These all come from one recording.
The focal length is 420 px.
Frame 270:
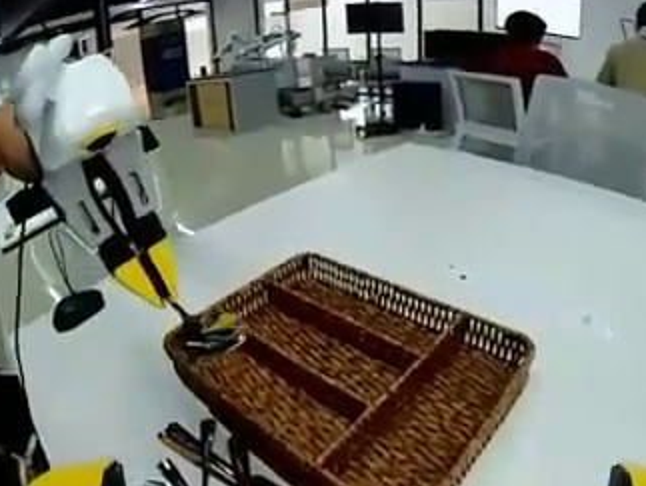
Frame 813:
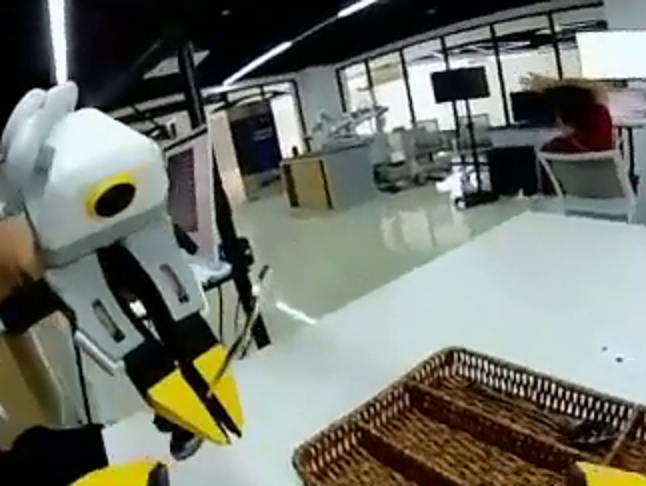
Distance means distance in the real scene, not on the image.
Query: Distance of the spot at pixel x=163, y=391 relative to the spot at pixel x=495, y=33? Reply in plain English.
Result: Straight line: 6.70 meters.
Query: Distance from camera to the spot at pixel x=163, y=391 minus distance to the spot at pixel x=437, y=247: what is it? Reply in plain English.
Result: -3.28 meters.
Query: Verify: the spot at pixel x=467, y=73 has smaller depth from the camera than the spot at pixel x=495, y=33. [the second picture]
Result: yes
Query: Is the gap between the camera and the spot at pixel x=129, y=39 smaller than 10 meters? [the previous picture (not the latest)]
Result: yes
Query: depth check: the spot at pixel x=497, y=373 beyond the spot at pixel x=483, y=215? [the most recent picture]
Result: no
